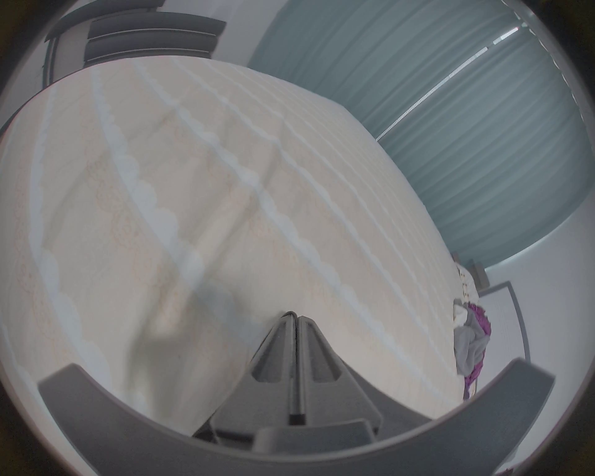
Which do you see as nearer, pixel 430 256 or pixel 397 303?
pixel 397 303

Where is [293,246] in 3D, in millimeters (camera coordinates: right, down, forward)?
(-3, 7, 131)

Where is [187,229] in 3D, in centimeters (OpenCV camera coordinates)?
(-6.7, -0.5, 8.7)

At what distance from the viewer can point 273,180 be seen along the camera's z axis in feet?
0.487

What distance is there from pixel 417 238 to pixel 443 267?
0.325m

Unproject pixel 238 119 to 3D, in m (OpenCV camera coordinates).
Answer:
(-0.073, -0.148, 0.165)

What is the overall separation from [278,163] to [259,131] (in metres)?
0.060

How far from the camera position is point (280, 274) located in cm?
11.4

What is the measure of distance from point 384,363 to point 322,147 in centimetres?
32.2

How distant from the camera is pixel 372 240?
21.0 centimetres

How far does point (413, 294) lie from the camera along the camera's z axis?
0.229 m

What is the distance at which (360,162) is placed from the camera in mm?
350

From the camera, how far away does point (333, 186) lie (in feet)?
0.692

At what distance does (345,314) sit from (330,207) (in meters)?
0.116

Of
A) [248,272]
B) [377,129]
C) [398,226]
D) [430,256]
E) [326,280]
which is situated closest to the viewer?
[248,272]

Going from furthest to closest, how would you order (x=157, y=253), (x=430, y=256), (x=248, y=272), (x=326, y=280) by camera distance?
(x=430, y=256)
(x=326, y=280)
(x=248, y=272)
(x=157, y=253)

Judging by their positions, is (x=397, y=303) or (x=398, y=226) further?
(x=398, y=226)

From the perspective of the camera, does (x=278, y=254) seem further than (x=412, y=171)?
No

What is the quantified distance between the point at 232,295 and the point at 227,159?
113 mm

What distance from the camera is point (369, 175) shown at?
343mm

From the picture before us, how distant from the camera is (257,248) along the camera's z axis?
11.2 centimetres

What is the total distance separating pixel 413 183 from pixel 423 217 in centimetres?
73.0

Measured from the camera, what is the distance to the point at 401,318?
0.586ft
